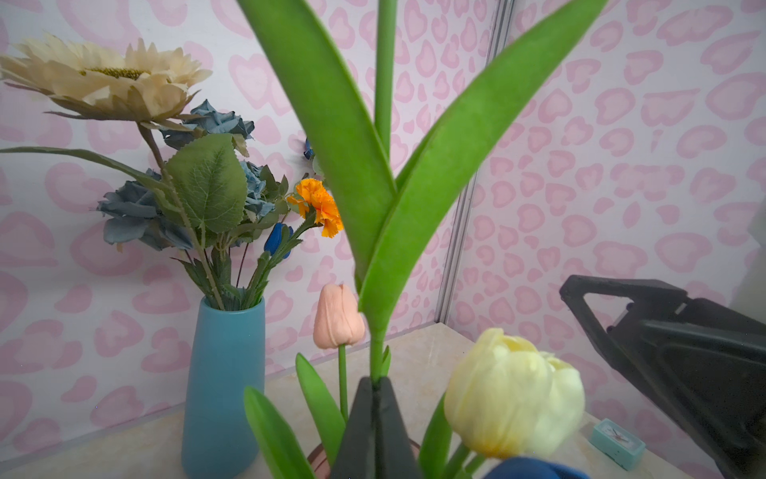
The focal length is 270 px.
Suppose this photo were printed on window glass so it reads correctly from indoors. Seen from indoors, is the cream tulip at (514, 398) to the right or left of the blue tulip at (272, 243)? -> right
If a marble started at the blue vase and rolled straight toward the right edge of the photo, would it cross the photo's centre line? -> yes
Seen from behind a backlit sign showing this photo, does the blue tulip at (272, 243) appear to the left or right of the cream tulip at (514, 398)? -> right
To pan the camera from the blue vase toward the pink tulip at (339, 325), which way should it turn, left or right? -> right
